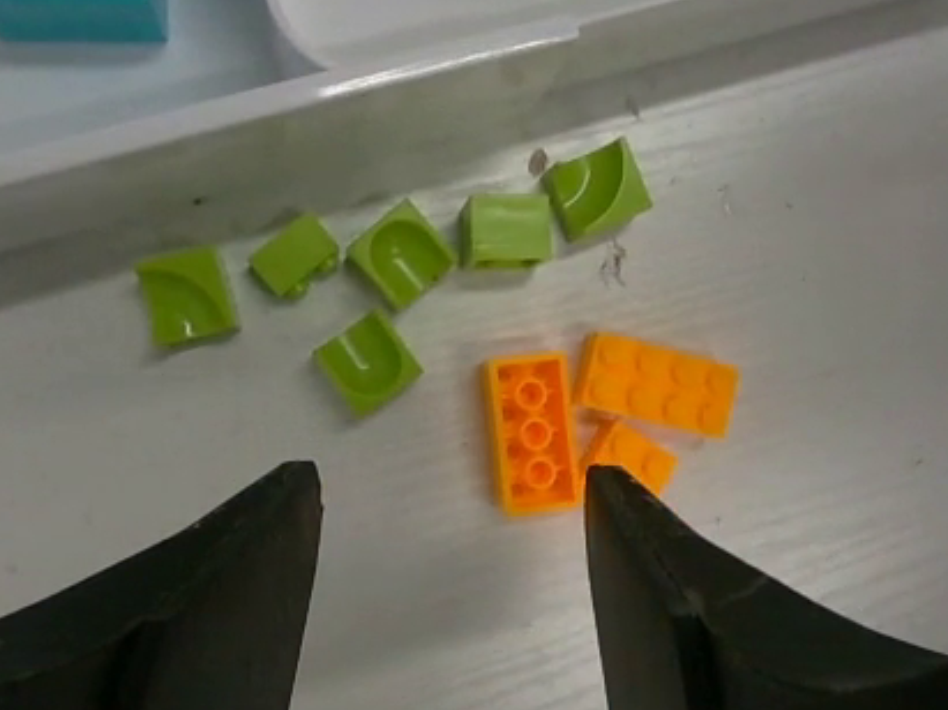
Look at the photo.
Which half of the picture (right or left) would you mask so that the orange lego at <635, 379> stays visible?

left

If the orange lego at <635, 379> were pushed sideways toward the image's nearest edge, would it go left or right?

right

